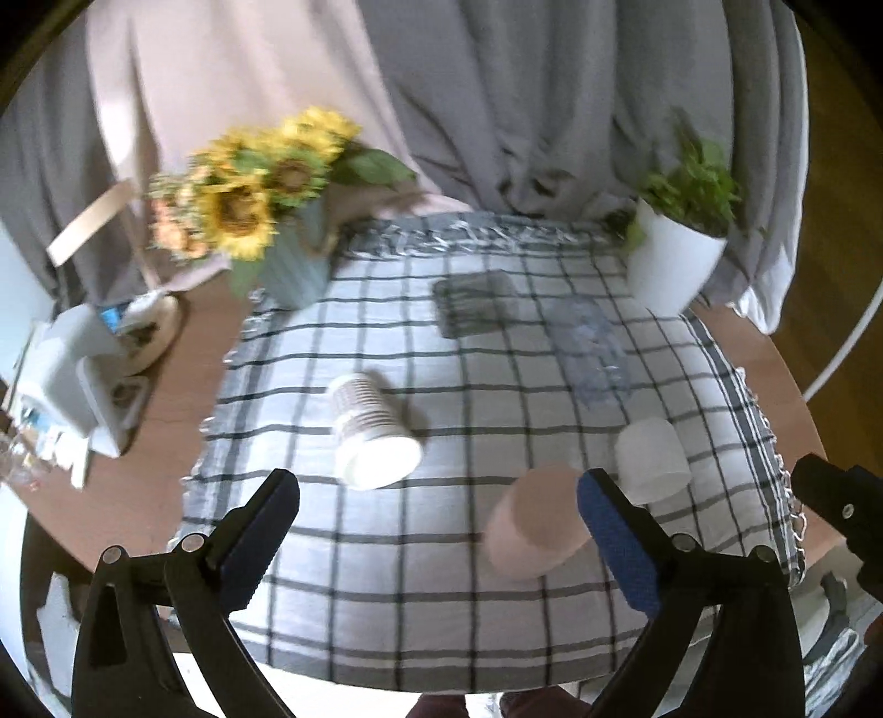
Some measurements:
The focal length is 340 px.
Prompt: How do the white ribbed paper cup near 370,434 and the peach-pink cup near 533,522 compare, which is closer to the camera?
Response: The peach-pink cup.

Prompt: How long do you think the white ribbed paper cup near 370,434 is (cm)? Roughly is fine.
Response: 11 cm.

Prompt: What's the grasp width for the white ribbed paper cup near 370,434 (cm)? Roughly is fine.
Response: 6 cm.

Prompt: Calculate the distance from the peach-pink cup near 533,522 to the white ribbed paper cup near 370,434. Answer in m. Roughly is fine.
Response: 0.14 m.

